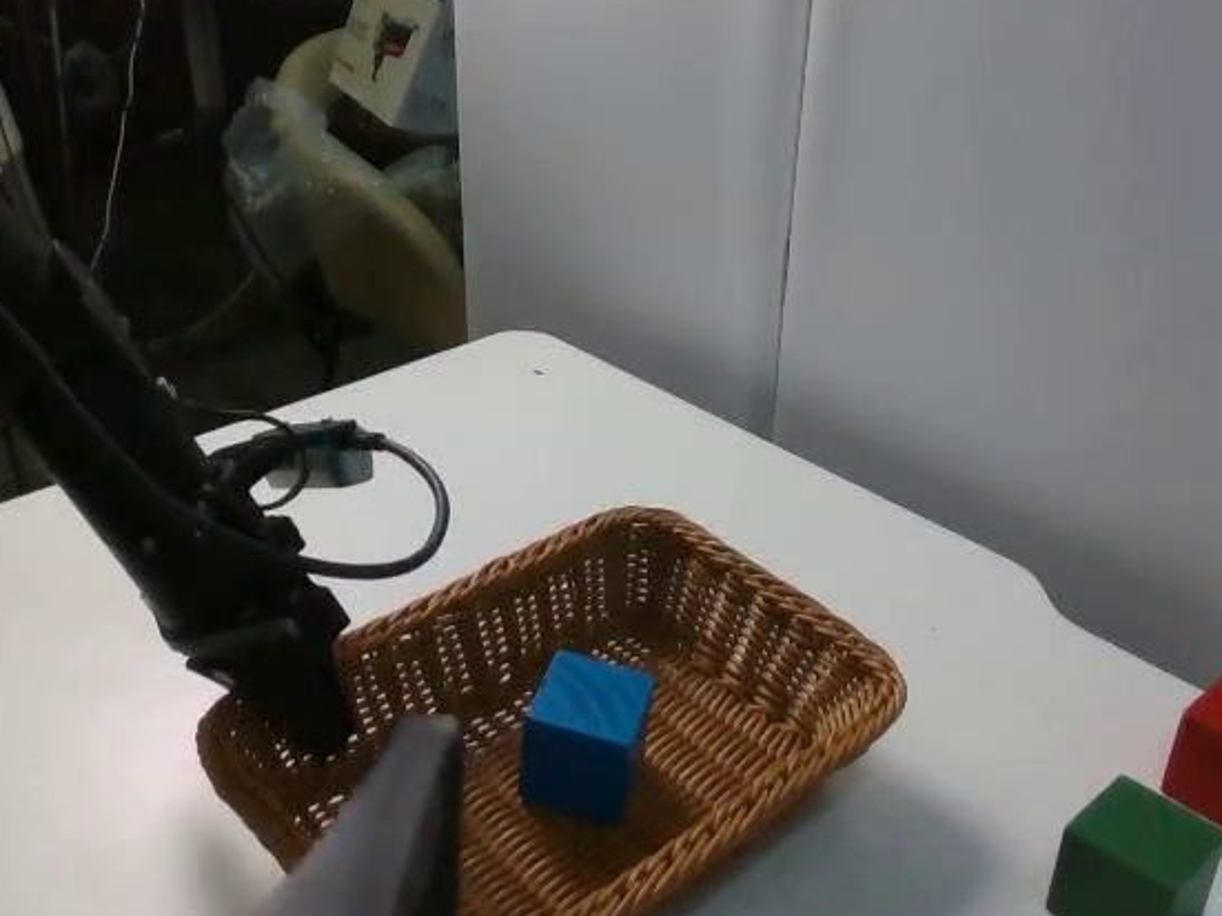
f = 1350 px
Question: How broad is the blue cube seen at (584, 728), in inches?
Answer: about 2.1 in

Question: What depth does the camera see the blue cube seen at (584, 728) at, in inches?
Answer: about 24.0 in

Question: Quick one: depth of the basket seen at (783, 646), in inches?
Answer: about 27.1 in

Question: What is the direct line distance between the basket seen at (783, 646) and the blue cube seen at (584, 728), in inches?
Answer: about 5.3 in

